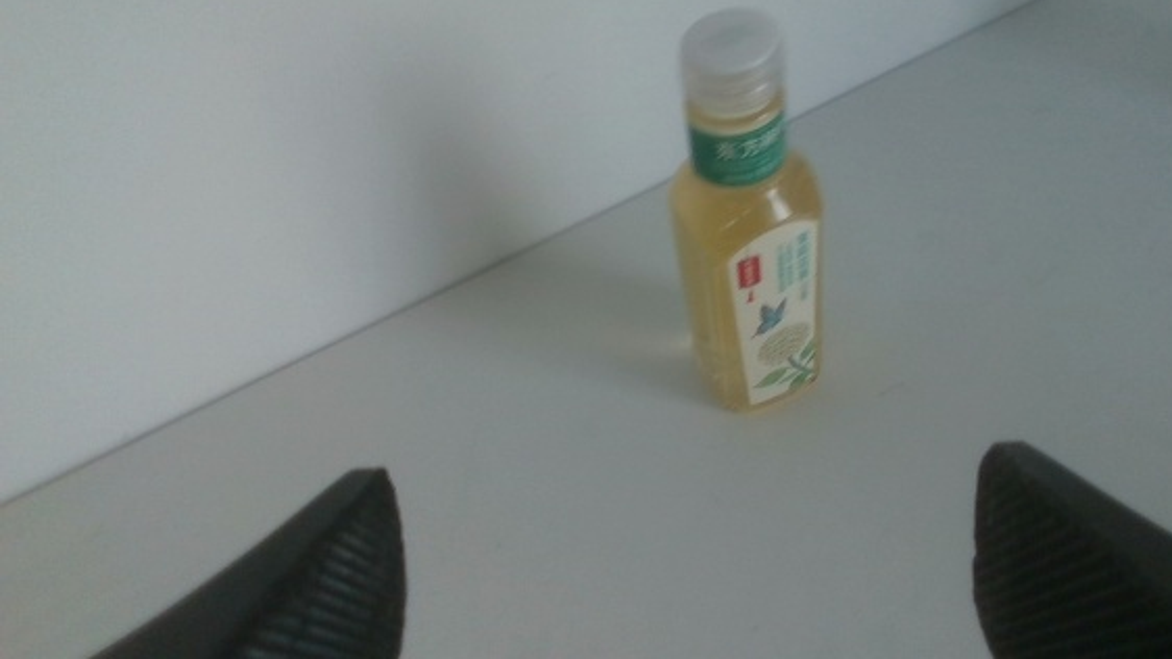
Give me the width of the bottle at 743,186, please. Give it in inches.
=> 2.5
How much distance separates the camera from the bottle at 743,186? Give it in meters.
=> 0.382
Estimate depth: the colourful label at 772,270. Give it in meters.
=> 0.411
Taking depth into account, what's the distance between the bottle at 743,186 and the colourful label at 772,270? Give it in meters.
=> 0.047
